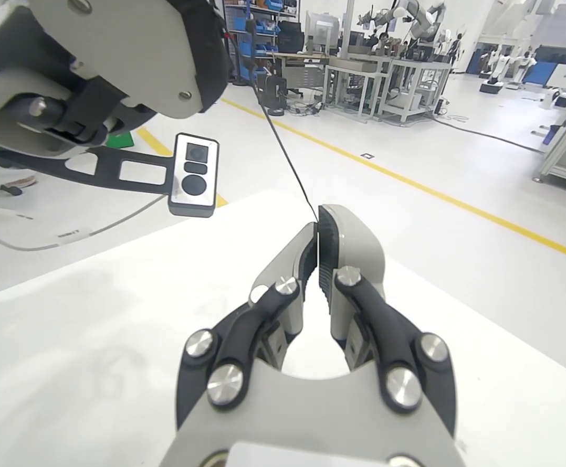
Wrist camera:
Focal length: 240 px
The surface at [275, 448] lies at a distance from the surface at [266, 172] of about 209.7 centimetres.
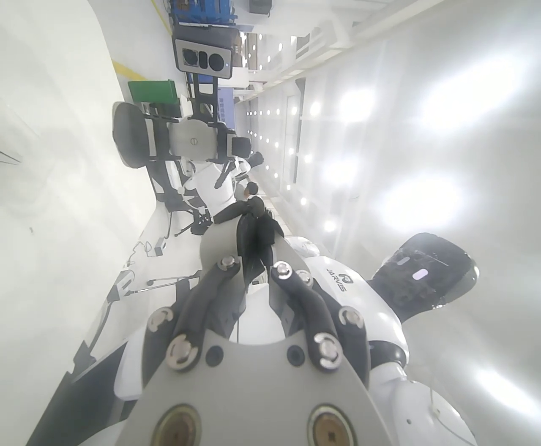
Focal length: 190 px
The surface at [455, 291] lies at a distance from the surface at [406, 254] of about 12.6 centimetres.
